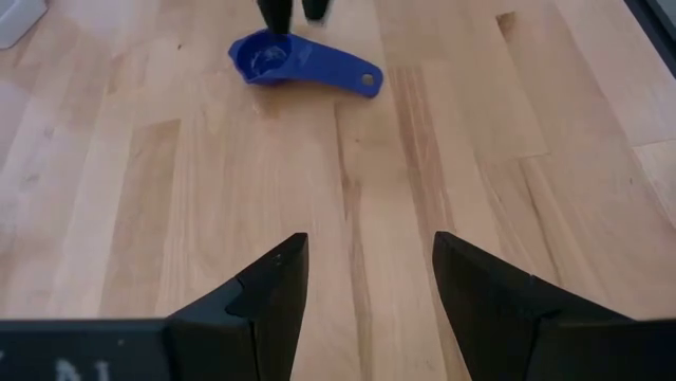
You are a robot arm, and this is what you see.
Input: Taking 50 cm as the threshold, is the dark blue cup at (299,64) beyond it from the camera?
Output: Nope
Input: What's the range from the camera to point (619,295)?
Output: ~18.0 cm
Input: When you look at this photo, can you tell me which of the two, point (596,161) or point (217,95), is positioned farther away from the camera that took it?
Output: Point (217,95)
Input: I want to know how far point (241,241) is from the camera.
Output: ~24.0 cm
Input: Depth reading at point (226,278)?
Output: ~23.1 cm
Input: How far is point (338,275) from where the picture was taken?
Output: ~21.6 cm
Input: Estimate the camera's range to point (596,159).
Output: ~21.1 cm
